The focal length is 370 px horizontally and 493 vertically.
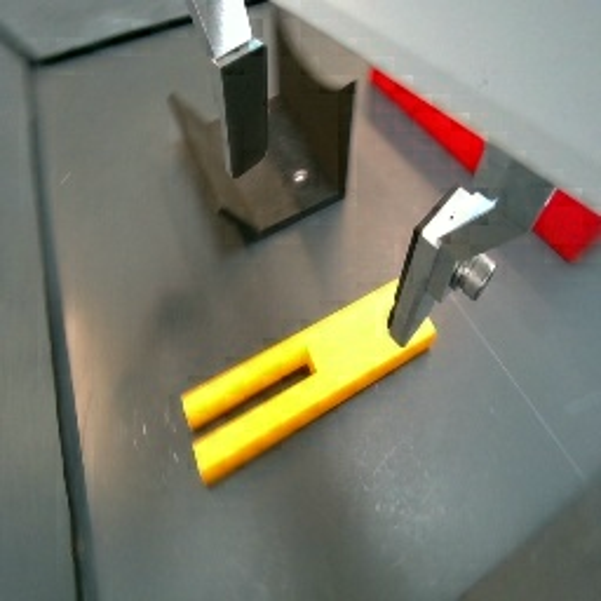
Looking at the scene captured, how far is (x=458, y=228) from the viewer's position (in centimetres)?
9.9

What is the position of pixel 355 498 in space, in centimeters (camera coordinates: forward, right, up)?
(19.5, 3.3, -7.8)

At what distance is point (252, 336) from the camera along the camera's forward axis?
24.2cm

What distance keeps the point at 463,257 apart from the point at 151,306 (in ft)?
0.693

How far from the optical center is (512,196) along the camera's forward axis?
0.089m

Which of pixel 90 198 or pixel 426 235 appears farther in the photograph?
pixel 90 198

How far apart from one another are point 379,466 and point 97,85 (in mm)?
396

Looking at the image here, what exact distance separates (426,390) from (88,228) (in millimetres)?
266

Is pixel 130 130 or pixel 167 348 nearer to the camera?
pixel 167 348

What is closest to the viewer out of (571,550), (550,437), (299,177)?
(571,550)

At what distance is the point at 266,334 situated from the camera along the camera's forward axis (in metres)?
0.243

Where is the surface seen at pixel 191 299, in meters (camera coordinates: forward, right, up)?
(0.257, -0.071, 0.002)

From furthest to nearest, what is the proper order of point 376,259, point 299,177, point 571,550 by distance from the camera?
point 299,177 > point 376,259 > point 571,550

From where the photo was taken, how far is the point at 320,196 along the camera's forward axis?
0.292m

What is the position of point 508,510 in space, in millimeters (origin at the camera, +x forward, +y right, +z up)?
(191, 113, -82)

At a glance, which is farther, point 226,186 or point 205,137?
point 205,137

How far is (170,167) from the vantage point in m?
0.323

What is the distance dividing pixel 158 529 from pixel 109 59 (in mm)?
392

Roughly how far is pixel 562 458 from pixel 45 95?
0.499 metres

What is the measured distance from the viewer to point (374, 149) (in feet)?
1.083

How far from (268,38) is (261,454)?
0.367 m

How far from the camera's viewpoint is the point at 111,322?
0.815ft

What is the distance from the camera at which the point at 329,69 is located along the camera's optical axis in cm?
39.4
